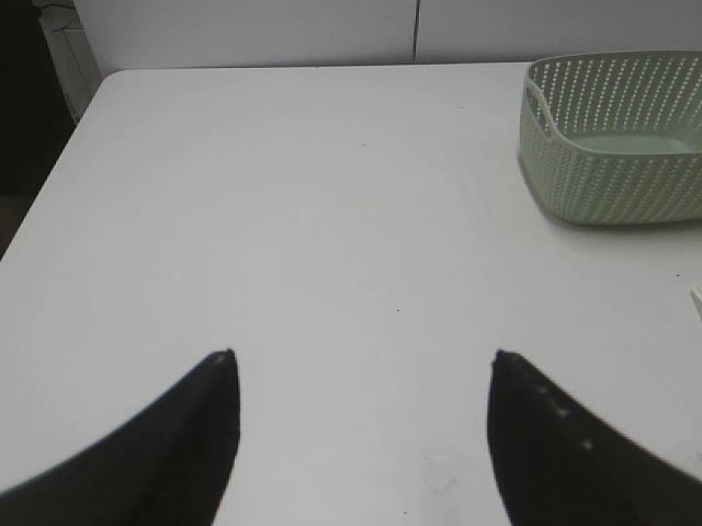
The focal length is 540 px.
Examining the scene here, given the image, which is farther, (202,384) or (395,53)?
(395,53)

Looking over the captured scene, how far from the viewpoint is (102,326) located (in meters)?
0.410

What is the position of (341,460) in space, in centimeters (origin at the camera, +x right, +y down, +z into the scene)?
(-0.6, 13.4, 33.5)

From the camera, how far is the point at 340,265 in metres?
0.443

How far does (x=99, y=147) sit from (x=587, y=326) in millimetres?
492

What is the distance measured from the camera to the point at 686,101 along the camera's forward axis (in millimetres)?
540

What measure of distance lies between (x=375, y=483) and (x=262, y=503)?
6.8 cm

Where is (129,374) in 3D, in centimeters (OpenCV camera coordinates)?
(-15.5, 9.1, 38.1)

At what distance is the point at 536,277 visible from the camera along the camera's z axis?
1.396 feet

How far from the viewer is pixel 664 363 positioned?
37.1cm

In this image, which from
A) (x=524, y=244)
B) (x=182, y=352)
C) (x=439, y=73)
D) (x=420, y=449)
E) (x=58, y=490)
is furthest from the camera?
(x=439, y=73)

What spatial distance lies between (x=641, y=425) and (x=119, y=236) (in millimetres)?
425

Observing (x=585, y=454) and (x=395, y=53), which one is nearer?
(x=585, y=454)

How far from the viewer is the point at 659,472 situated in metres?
0.073

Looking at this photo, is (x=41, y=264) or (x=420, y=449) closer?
(x=420, y=449)

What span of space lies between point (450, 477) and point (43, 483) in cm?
29.6

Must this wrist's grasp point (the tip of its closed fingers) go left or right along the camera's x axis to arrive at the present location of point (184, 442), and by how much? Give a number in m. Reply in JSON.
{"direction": "left", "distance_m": 0.029}

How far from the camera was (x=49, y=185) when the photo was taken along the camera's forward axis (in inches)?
20.65

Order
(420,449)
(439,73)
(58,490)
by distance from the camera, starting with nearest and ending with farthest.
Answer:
(58,490) < (420,449) < (439,73)

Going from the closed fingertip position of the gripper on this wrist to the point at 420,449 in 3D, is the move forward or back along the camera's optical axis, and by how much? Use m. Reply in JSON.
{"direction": "forward", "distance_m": 0.218}

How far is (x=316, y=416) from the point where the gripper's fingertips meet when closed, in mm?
250

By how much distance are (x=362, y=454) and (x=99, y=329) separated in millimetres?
219

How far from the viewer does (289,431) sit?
34.9 centimetres

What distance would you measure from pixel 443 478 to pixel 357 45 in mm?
533

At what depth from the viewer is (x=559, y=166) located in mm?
435

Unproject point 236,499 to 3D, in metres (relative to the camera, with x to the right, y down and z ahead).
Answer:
(-0.068, 0.151, 0.323)

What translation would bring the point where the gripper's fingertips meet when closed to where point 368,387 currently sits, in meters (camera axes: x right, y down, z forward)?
(0.009, 0.065, 0.248)
